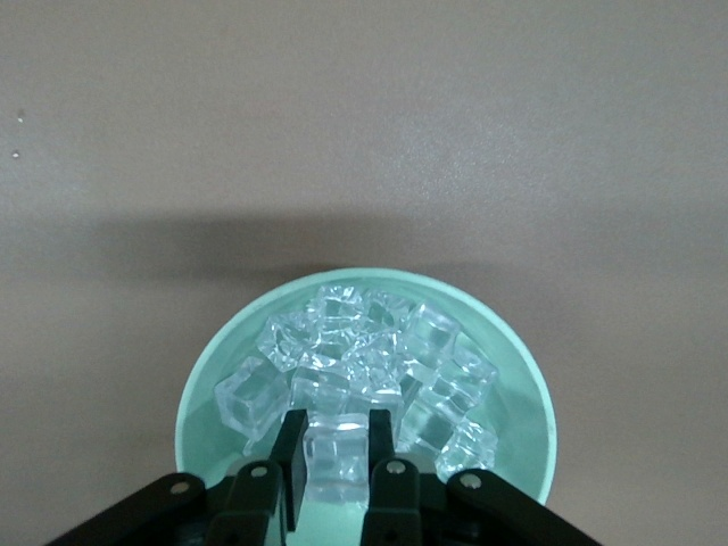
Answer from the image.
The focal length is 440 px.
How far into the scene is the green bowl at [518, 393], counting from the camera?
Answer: I'd say 164 millimetres.
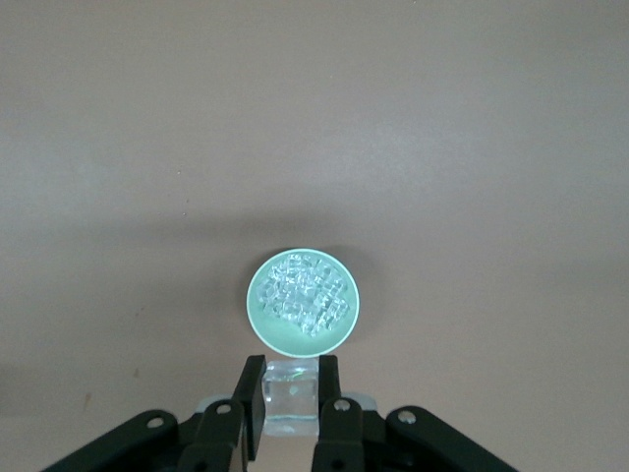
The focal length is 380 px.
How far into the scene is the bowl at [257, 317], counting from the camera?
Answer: I'd say 471 millimetres.
